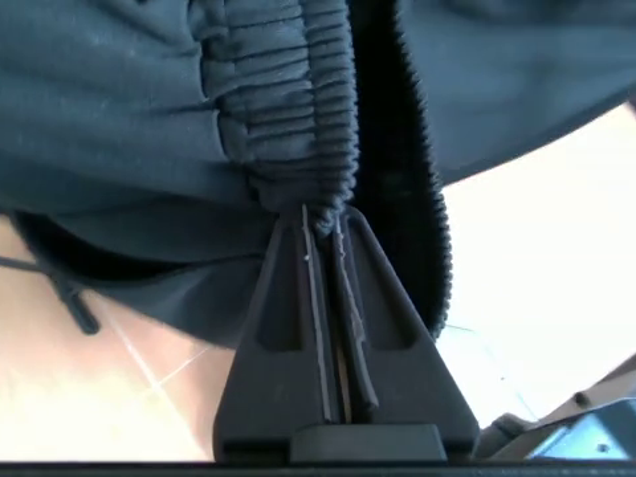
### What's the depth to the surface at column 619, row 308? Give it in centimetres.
about 126.4 centimetres

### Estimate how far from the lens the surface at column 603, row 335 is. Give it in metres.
about 1.247 metres

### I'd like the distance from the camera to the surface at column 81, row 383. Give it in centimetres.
about 106.8 centimetres

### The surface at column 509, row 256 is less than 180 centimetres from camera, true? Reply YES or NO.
YES

